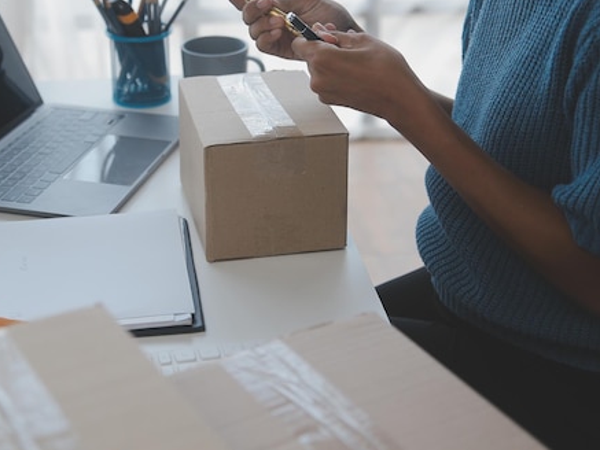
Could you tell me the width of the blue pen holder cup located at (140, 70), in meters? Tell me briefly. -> Approximately 0.08 metres.
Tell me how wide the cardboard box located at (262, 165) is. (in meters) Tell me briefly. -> My estimate is 0.16 metres.
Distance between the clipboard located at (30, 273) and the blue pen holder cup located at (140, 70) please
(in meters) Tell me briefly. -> roughly 0.43 metres
